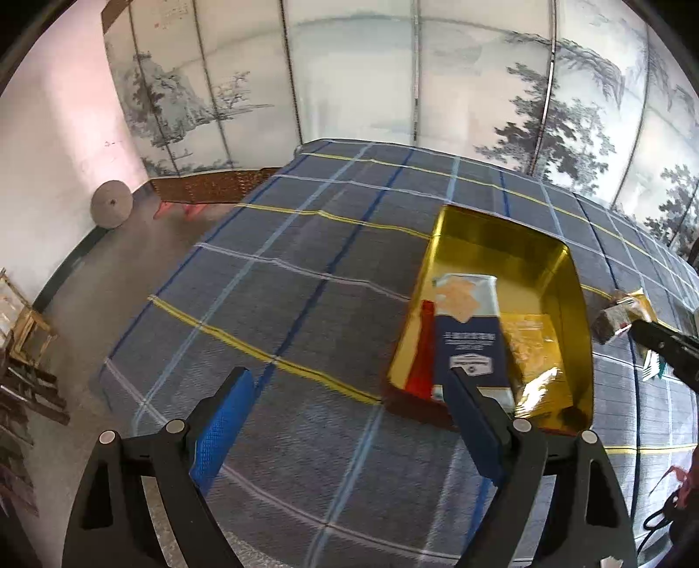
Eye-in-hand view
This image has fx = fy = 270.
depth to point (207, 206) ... 166.7cm
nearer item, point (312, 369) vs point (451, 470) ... point (451, 470)
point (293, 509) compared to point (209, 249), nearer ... point (293, 509)
